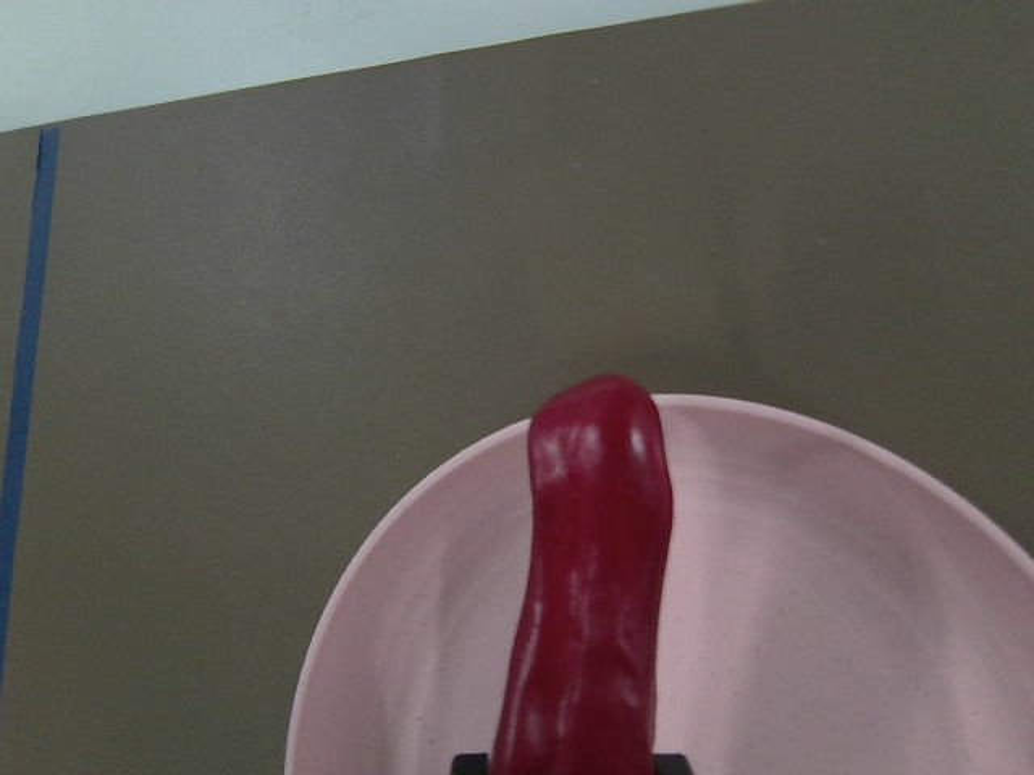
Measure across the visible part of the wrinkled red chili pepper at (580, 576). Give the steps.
Real size ~ 2.7 cm
Endpoints: (528, 573), (660, 583)
Size in the image = sqrt((660 - 528)**2 + (583 - 573)**2) = 132 px
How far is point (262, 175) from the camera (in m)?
0.273
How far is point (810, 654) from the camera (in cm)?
19.2
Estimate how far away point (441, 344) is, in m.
0.242
